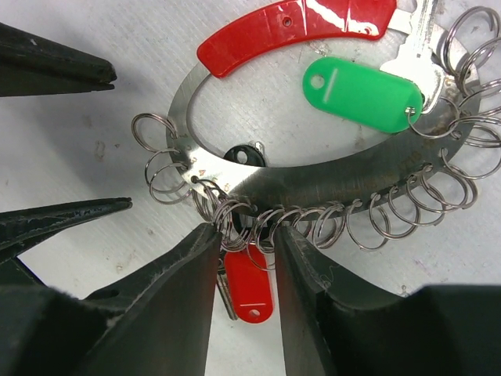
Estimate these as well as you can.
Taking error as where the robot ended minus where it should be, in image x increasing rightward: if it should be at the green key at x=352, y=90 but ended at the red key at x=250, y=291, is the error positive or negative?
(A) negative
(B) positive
(A) negative
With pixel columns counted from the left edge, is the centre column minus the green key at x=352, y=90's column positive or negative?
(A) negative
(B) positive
(A) negative
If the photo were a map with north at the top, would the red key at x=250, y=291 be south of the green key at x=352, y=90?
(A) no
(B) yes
(B) yes
